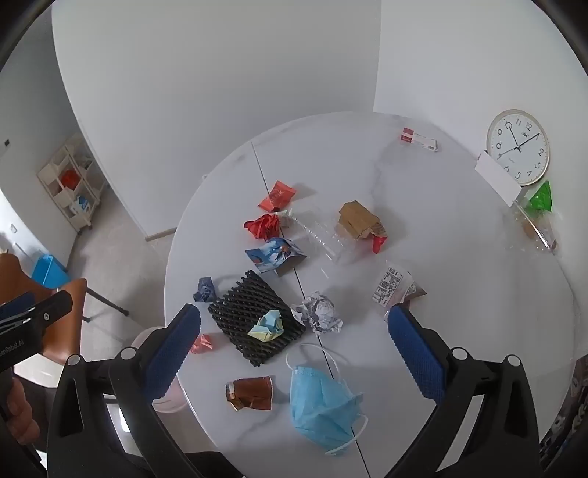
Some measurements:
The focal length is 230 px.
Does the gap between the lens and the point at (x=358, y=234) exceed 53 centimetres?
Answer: No
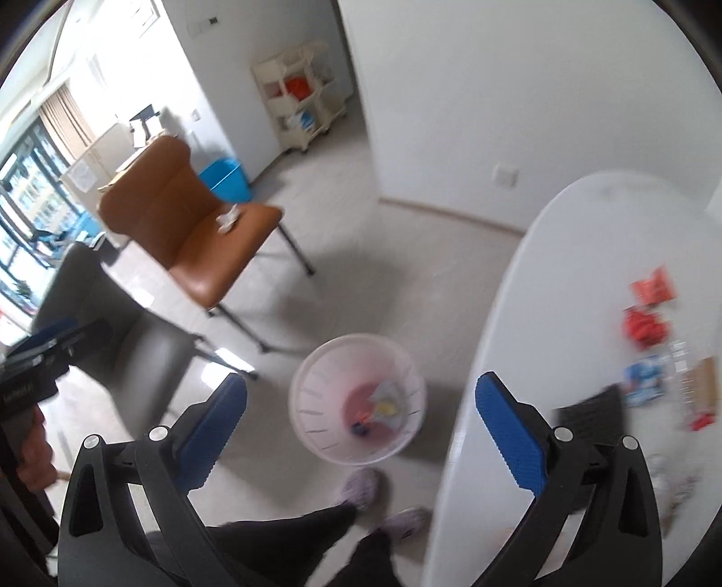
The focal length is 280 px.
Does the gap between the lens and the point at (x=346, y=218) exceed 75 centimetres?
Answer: Yes
